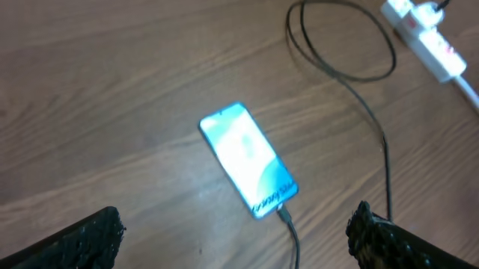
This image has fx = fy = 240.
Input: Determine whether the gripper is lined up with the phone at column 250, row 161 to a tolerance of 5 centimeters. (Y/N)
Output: N
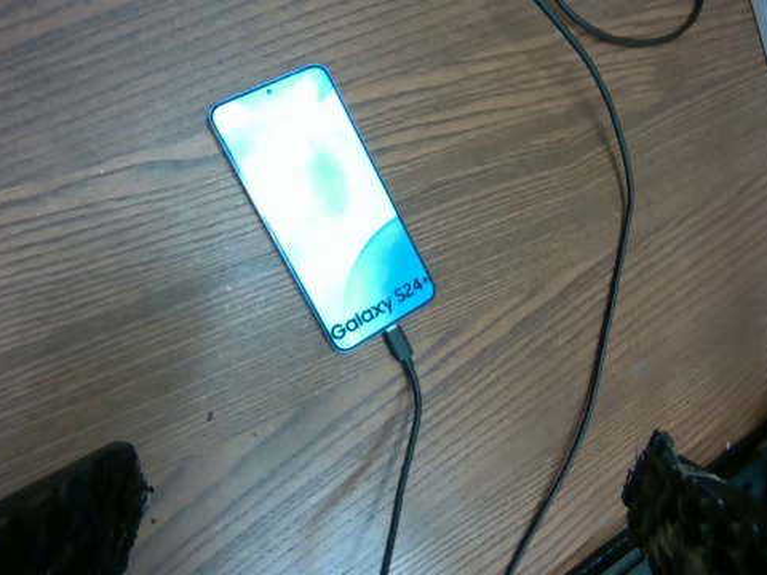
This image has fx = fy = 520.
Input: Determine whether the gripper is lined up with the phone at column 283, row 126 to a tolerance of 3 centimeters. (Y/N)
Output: N
